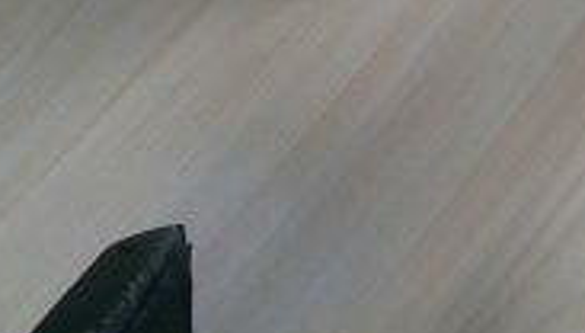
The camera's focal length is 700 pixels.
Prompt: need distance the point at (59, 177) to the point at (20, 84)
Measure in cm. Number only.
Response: 3.1

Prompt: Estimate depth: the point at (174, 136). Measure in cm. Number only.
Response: 17.6

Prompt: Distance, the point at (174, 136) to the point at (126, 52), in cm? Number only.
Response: 2.9

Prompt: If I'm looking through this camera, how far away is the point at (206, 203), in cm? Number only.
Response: 16.7

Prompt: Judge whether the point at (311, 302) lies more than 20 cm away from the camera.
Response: no

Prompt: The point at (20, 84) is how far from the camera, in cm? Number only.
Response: 18.8

